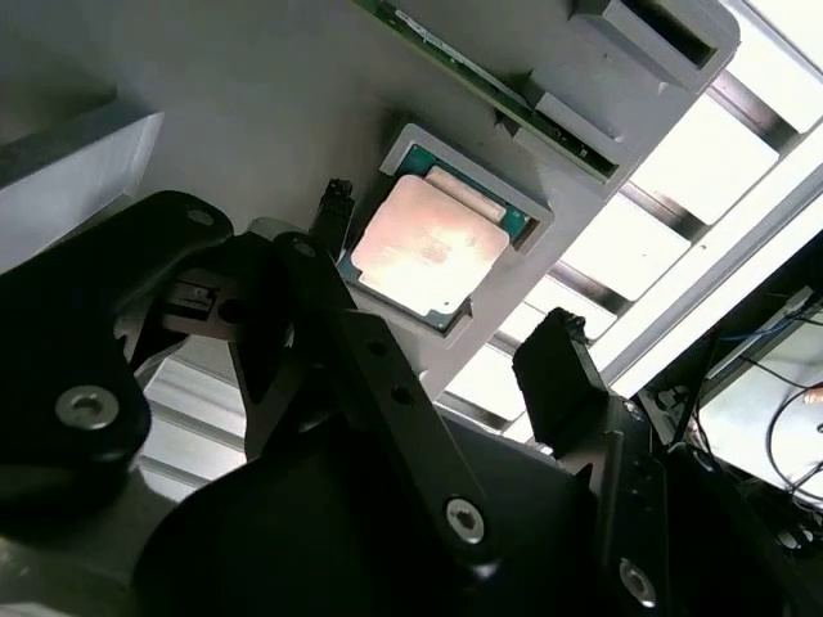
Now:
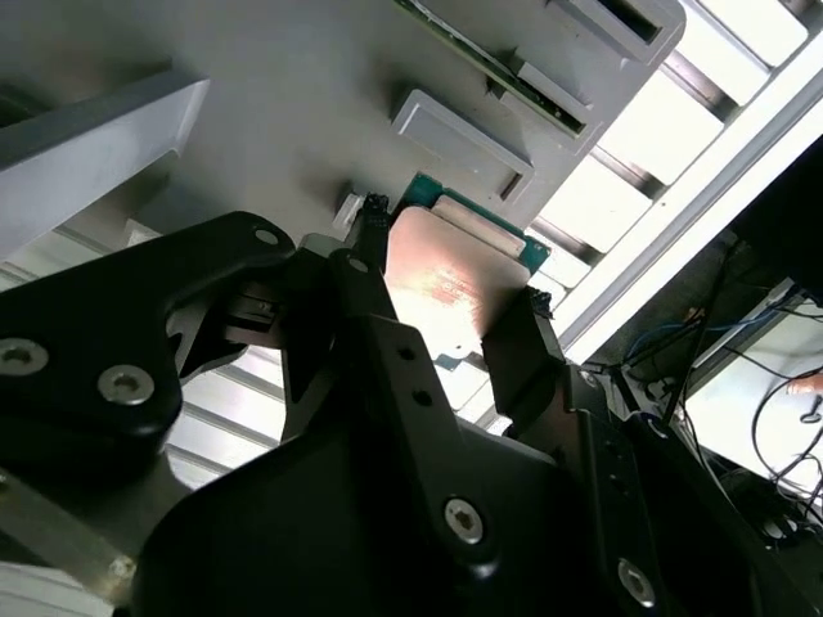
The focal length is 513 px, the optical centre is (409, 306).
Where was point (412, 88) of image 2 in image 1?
[405, 122]
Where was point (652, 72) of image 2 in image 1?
[697, 98]
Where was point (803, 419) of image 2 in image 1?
[819, 429]
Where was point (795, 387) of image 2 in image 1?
[812, 396]
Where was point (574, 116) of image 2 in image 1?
[602, 154]
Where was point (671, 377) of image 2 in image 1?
[683, 386]
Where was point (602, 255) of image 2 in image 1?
[630, 303]
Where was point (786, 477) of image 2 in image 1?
[802, 488]
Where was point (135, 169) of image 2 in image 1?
[69, 226]
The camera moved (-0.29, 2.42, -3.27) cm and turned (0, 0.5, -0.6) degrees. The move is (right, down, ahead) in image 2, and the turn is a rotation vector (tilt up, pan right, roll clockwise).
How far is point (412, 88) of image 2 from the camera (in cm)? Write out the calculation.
Match in image 1: (405, 122)
Lens distortion: small
With the camera's turn undone = (405, 122) rotated by (0, -0.5, 0.6) degrees = (402, 122)
Parallax in y = 122 - 88 = 34 px
Pixels from centre = 122 - 306 = -184 px
Depth = (focal length * move down - pixels from centre * move ahead) / parallax = (513 * 2.42 - (-184) * (-3.27)) / 34 = (1241.46 - 601.68) / 34 = 639.78 / 34 = 18.8 cm
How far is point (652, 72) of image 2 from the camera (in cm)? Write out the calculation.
Match in image 1: (697, 98)
Lens distortion: small
With the camera's turn undone = (697, 98) rotated by (0, -0.5, 0.6) degrees = (693, 102)
Parallax in x = 693 - 652 = 41 px
Pixels from centre = 693 - 409 = 284 px
Depth = (focal length * move right - pixels from centre * move ahead) / parallax = (513 * (-0.29) - 284 * (-3.27)) / 41 = (-148.77 - (-928.68)) / 41 = 779.91 / 41 = 19.0 cm
